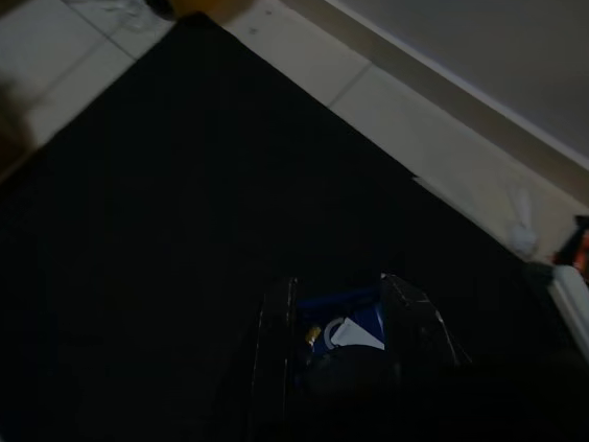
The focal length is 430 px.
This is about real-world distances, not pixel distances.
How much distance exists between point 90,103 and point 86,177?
0.176 metres

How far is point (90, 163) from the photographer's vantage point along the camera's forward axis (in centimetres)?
91.2

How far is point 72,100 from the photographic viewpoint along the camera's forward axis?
3.164 feet

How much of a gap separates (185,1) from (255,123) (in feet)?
1.072

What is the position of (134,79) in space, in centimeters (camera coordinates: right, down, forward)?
(-35.6, -31.4, 96.2)

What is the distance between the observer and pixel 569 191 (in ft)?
2.504

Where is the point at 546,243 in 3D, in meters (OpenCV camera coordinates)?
(0.455, 0.041, 0.750)

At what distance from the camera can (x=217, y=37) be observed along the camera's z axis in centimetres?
97.2

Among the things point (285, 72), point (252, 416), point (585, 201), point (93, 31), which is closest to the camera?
point (252, 416)

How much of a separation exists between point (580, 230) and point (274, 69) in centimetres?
68.1

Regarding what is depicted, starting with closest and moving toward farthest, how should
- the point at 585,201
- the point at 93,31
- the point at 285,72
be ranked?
1. the point at 585,201
2. the point at 285,72
3. the point at 93,31

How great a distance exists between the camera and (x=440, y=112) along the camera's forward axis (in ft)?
2.809

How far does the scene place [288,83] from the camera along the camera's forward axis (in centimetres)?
91.6

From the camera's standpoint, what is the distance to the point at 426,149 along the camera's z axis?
835 mm

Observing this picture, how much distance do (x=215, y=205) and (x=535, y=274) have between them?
591 millimetres

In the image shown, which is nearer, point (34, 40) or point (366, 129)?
point (366, 129)

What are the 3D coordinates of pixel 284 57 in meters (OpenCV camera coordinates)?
(-0.021, -0.357, 0.938)

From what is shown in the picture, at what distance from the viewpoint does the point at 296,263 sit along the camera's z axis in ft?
2.606

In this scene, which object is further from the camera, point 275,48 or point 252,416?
point 275,48

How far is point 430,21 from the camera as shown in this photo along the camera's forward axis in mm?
715

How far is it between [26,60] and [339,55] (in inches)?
28.60

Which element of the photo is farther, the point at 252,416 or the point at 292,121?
the point at 292,121

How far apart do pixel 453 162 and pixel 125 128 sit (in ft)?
2.245
